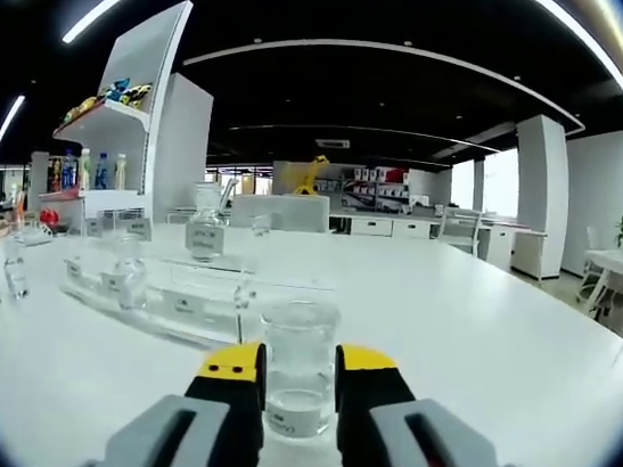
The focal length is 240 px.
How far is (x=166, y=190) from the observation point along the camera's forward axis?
8.238 feet

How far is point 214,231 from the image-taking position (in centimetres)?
24.6

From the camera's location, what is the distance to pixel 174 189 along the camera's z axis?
266.0cm

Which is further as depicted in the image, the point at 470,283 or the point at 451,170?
the point at 451,170

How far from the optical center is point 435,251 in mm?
727

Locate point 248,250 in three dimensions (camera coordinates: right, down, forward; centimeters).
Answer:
(-6.7, 1.8, 25.1)

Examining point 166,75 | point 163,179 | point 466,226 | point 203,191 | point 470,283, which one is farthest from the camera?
point 163,179

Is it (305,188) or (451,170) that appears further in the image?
(451,170)

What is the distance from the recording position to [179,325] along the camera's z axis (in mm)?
206

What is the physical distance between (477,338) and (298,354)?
240mm

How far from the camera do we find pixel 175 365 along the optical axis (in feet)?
0.53

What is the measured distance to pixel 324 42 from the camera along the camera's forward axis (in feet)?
6.75

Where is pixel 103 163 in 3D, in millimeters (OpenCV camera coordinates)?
(-1083, -363, 859)

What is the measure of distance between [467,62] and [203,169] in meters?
3.93

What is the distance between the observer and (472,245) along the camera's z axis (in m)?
2.05

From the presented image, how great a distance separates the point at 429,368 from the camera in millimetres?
178

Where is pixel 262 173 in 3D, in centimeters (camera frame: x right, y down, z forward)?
(-115.4, -141.8, 549.5)

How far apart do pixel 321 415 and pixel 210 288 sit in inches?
6.35

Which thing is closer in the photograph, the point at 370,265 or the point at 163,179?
the point at 370,265

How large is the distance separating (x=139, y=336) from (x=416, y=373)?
0.891 ft

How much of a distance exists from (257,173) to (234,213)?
15.377 ft

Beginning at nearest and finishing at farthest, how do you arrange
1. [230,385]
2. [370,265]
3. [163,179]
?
[230,385]
[370,265]
[163,179]

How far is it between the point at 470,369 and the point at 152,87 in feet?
4.66
